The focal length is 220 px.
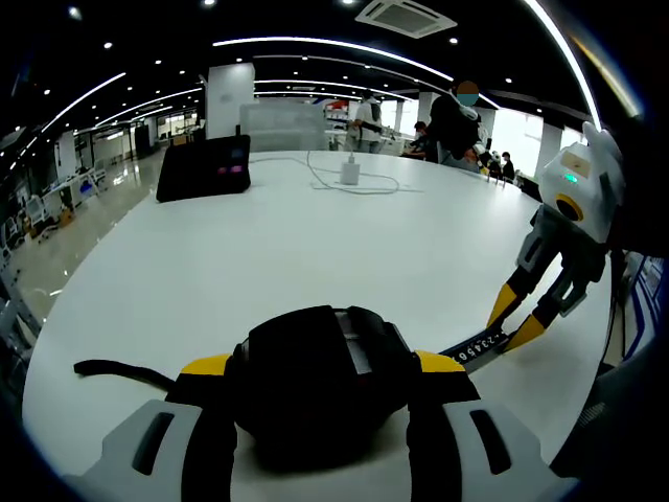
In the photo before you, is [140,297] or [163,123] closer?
[140,297]

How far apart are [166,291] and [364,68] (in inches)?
251.40

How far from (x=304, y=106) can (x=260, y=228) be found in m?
1.015

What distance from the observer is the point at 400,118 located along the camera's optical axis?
5293 millimetres

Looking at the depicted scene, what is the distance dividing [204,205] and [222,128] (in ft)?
16.765

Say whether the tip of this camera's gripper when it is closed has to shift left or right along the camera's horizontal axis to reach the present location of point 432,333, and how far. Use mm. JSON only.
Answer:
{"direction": "right", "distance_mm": 95}

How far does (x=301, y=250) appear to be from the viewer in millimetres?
282

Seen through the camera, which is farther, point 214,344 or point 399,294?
point 399,294

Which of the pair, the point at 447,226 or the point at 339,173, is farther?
the point at 339,173

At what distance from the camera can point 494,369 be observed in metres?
0.144

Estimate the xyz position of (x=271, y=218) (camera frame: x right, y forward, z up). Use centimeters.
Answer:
(-9.6, 35.6, 6.1)

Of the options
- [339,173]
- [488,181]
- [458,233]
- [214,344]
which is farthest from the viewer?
[488,181]

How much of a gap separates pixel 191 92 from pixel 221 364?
6605 millimetres

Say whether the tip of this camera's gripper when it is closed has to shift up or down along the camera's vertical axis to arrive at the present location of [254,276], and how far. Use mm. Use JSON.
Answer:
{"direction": "up", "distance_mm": 35}

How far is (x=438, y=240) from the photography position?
339 millimetres

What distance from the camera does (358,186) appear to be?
0.539 m

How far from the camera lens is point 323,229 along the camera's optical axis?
0.335m

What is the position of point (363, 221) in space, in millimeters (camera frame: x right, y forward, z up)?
(58, 370, 57)

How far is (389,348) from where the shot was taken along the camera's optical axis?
7.5 centimetres

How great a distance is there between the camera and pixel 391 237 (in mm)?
329

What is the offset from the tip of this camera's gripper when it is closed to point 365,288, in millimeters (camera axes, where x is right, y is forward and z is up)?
(35, 118, 23)

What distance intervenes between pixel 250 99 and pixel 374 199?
525.1 cm

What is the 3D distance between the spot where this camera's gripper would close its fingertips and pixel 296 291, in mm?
114

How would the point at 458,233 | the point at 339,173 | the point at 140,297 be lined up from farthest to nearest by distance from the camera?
the point at 339,173, the point at 458,233, the point at 140,297

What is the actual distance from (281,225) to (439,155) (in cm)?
133.7

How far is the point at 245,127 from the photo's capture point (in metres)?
0.938

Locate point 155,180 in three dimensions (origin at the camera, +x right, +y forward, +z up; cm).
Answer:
(-329.9, 307.0, 141.4)
